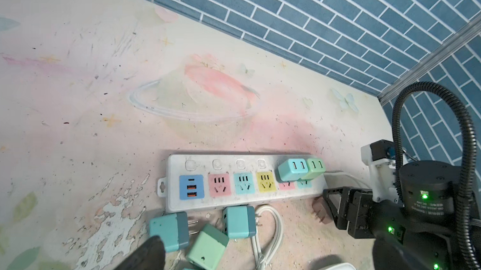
The teal plug seen at (238, 216) is roughly 49 mm across.
The distance from the camera to the white power strip seen at (208, 180) is 334 mm.
From the look of it, the teal plug seen at (238, 216) is 330 mm from the camera.
